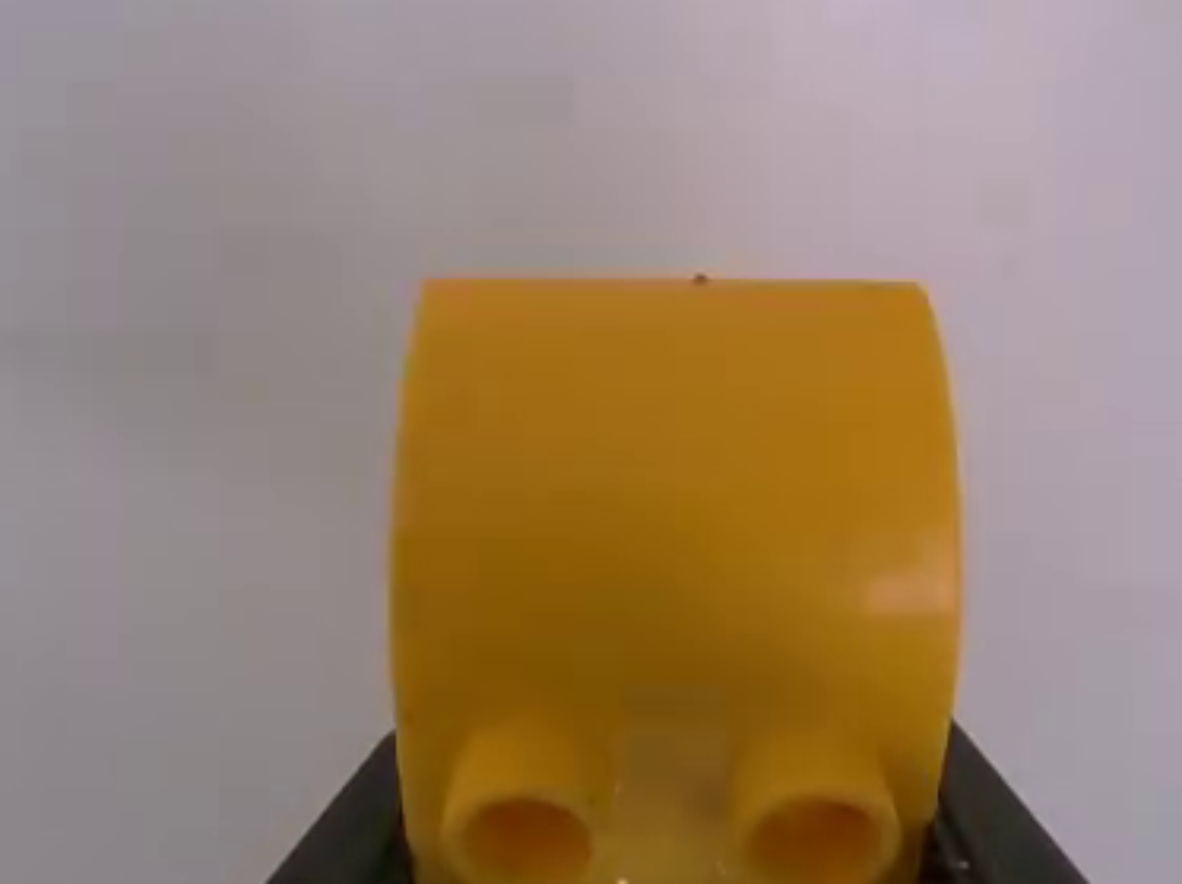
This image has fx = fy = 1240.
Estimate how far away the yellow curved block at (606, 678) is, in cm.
7.1
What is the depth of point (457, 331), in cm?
7.4
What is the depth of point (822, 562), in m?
0.07
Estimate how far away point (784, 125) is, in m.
0.14
